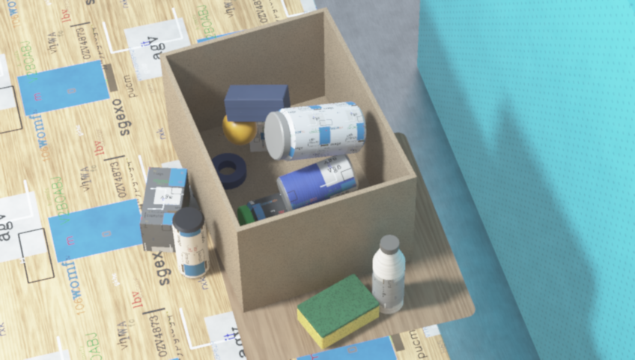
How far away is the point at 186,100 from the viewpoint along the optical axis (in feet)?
9.692

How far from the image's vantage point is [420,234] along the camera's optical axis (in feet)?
9.466

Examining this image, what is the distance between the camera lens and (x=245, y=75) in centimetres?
296.0

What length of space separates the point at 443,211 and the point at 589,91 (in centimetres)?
97.9

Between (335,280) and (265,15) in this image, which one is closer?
(335,280)

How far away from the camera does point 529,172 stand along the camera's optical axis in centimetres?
335.6

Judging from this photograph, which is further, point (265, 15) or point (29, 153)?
point (265, 15)

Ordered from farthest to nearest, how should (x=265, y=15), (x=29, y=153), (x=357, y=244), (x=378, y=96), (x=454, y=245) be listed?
(x=378, y=96) → (x=454, y=245) → (x=265, y=15) → (x=29, y=153) → (x=357, y=244)

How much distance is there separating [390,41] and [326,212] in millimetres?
1547

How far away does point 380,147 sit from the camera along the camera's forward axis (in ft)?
9.232

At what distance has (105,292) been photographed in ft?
9.248

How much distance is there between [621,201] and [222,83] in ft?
2.339

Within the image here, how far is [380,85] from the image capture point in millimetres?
4066

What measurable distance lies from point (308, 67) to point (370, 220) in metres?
0.397

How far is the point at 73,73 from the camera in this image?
10.257 ft

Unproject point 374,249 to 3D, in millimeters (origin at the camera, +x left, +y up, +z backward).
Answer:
(-93, -114, -2790)

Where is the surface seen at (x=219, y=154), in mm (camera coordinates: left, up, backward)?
(172, 44, -2972)
